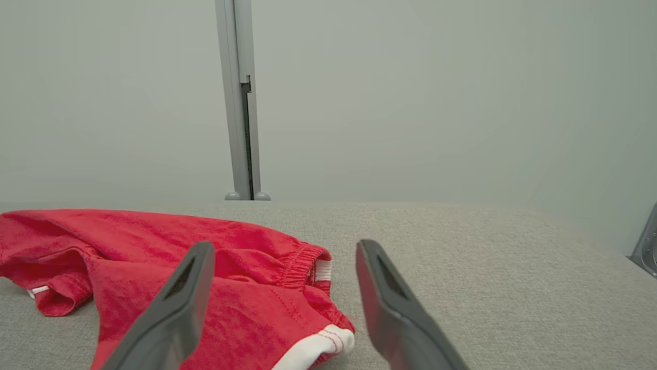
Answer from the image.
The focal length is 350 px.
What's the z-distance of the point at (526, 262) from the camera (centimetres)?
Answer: Approx. 37.2 centimetres
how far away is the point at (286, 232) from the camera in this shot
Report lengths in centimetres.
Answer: Approx. 39.2 centimetres
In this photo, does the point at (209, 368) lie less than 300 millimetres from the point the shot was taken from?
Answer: Yes
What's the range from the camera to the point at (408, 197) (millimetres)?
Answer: Approx. 830 millimetres
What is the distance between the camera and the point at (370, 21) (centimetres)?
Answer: Approx. 68.4 centimetres
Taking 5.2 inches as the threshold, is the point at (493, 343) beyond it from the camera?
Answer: Yes
